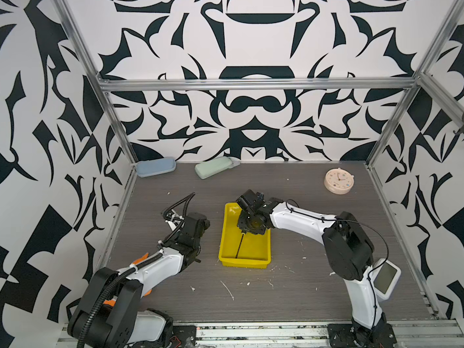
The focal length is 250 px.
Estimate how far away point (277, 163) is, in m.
1.262
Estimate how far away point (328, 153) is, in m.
1.243
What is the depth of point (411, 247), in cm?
99.1
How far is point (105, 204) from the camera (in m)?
1.040
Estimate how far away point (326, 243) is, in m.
0.536
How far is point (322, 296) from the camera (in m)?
0.842
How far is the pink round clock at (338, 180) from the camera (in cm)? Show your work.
True size ~ 13.0 cm
Opposite edges: (325, 174), (352, 187)
Size in the image = sqrt((352 - 325)**2 + (187 - 174)**2) = 30 px
Distance from the camera = focal length * true size / size in the image = 250 * 13.0 / 30 = 108.3 cm
